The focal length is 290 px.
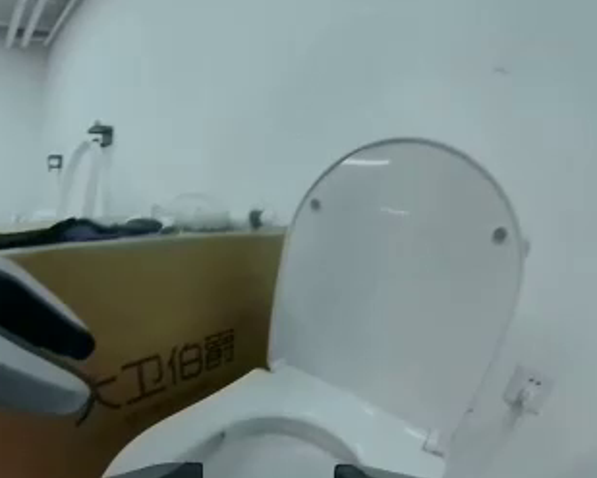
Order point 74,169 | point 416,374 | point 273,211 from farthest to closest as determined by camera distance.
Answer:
point 74,169 > point 273,211 > point 416,374

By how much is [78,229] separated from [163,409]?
13.81 inches

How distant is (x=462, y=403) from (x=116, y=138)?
1762 millimetres

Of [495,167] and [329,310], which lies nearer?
[329,310]

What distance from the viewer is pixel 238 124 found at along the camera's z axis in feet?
2.992

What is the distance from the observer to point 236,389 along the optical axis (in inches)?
16.55

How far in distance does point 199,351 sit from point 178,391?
0.088 m

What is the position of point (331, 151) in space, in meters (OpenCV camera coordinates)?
(0.080, -0.212, 0.735)

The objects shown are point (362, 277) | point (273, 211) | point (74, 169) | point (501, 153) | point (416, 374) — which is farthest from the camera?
point (74, 169)

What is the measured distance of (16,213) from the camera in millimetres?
2273

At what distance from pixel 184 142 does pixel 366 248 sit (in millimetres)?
892

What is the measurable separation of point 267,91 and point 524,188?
0.688 meters

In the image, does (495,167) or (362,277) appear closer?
(362,277)

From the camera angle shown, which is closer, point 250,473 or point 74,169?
point 250,473

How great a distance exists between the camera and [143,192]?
4.024 feet

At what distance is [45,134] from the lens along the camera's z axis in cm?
232.2

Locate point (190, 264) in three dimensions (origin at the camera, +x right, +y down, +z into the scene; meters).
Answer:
(-0.180, 0.037, 0.472)

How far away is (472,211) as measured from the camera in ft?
1.212

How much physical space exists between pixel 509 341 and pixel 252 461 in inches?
21.82

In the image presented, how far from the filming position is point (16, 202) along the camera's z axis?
228.6 centimetres

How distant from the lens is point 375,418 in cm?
37.4

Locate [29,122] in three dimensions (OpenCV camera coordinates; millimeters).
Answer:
(-2577, -1360, 2304)

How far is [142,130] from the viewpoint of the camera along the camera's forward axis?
4.113 feet
